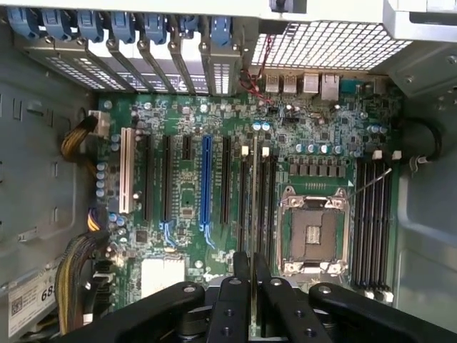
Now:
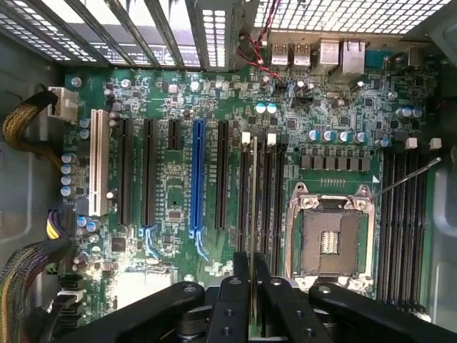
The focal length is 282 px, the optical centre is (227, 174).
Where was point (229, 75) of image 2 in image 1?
[231, 99]
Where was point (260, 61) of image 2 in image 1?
[257, 88]
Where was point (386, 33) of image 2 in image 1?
[355, 70]
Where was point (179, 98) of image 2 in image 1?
[191, 117]
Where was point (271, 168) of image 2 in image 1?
[265, 174]
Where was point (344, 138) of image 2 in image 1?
[324, 150]
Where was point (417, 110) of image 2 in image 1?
[383, 127]
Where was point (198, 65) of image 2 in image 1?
[207, 91]
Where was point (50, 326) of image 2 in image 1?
[90, 299]
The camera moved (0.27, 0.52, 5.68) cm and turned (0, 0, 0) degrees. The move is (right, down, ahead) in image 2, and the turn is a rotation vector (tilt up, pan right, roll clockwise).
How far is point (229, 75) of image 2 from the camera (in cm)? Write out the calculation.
Match in image 1: (231, 99)
Lens distortion: small
Without the rotation = (231, 99) rotated by (0, 0, 0) degrees = (231, 99)
Disparity in y = 99 - 75 = 24 px
Pixels from centre = 99 - 174 = -75 px
Depth = (focal length · move down - pixels from centre · move ahead) / disparity = (282 · 0.52 - (-75) · 5.68) / 24 = (146.64 - (-426)) / 24 = 572.64 / 24 = 23.9 cm
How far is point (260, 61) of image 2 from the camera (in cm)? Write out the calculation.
Match in image 1: (257, 88)
Lens distortion: small
Without the rotation = (257, 88) rotated by (0, 0, 0) degrees = (257, 88)
Disparity in y = 88 - 61 = 27 px
Pixels from centre = 88 - 174 = -86 px
Depth = (focal length · move down - pixels from centre · move ahead) / disparity = (282 · 0.52 - (-86) · 5.68) / 27 = (146.64 - (-488.48)) / 27 = 635.12 / 27 = 23.5 cm
